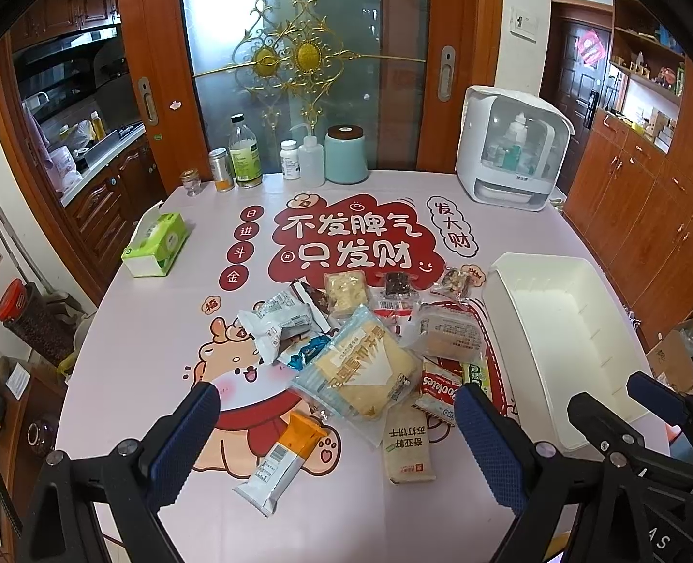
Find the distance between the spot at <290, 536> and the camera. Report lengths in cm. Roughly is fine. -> 23 cm.
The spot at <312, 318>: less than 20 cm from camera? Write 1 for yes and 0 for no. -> 0
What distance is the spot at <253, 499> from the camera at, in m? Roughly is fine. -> 0.25 m.
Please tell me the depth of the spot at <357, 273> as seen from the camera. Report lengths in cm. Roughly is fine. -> 46 cm.
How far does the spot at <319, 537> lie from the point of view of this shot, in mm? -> 232 mm.
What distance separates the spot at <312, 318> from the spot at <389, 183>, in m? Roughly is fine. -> 0.46 m.
